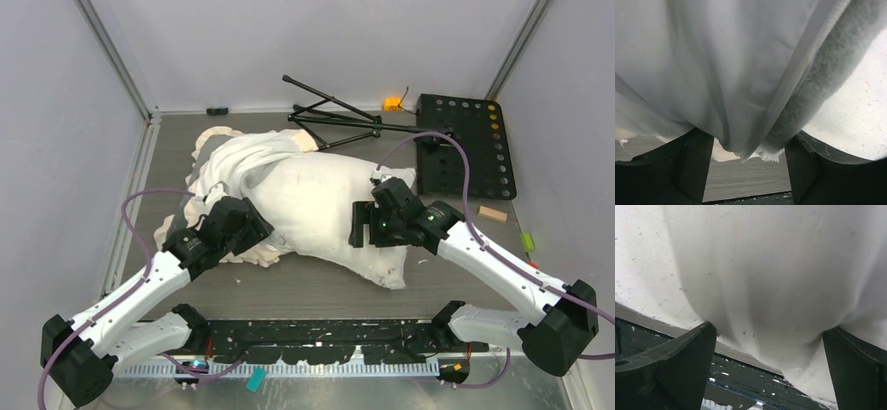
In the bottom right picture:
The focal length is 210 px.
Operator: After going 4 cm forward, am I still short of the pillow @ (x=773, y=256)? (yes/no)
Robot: no
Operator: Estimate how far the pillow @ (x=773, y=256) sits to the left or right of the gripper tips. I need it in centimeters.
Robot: right: 0.3 cm
